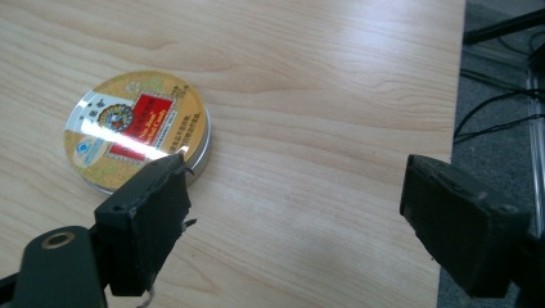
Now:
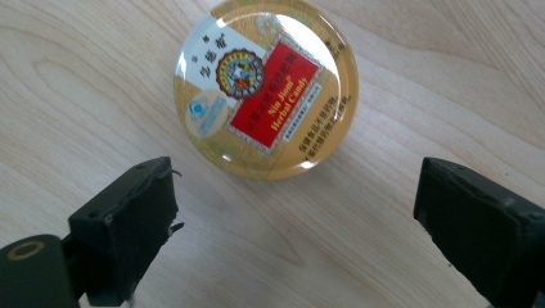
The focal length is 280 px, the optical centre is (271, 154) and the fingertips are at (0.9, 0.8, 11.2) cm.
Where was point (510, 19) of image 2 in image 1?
[316, 64]
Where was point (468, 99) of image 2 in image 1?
[312, 111]
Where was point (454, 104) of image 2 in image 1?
[303, 116]
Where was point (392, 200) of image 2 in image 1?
[286, 199]
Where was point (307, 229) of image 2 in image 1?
[212, 248]
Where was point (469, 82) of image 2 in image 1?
[307, 101]
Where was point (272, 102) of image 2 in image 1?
[141, 130]
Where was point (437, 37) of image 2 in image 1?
[272, 83]
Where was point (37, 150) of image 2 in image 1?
out of view
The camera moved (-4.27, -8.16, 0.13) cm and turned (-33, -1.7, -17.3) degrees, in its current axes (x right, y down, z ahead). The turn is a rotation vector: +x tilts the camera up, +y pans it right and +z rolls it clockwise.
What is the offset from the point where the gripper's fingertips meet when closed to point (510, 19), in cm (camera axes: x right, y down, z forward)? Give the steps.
Match in image 1: (316, 64)
Lens distortion: small
With the camera's turn undone = (316, 64) rotated by (33, 1.7, 17.3) degrees = (417, -154)
Shift in y = -154 - 19 = -173 px
Pixels from centre = -154 - 154 = -308 px
Depth = (focal length * move down - pixels from centre * move ahead) / shift = (280 * (-8.16) - (-308) * 0.13) / (-173) = (-2284.8 - (-40.04)) / (-173) = -2244.76 / (-173) = 13.0 cm
Right of the camera = (x - centre x) * depth / focal length = (510 - 271) * 13.0 / 280 = 11.1 cm
Down from the camera = (y - centre y) * depth / focal length = (19 - 154) * 13.0 / 280 = -6.3 cm
Offset = (right, down, depth) - fingertips = (11.1, -6.3, 13.0) - (0.9, 0.8, 11.2) = (10.2, -7.1, 1.8) cm
Between the fingers? no
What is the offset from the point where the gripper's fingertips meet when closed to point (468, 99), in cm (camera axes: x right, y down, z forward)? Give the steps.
Match in image 1: (312, 111)
Lens distortion: small
With the camera's turn undone = (312, 111) rotated by (33, 1.7, 17.3) degrees = (378, -70)
Shift in y = -70 - 99 = -169 px
Pixels from centre = -70 - 154 = -224 px
Depth = (focal length * move down - pixels from centre * move ahead) / shift = (280 * (-8.16) - (-224) * 0.13) / (-169) = (-2284.8 - (-29.12)) / (-169) = -2255.68 / (-169) = 13.3 cm
Right of the camera ~ 9.5 cm
Down from the camera ~ -2.7 cm
Offset = (right, down, depth) - fingertips = (9.5, -2.7, 13.3) - (0.9, 0.8, 11.2) = (8.6, -3.5, 2.1) cm
Between the fingers? no
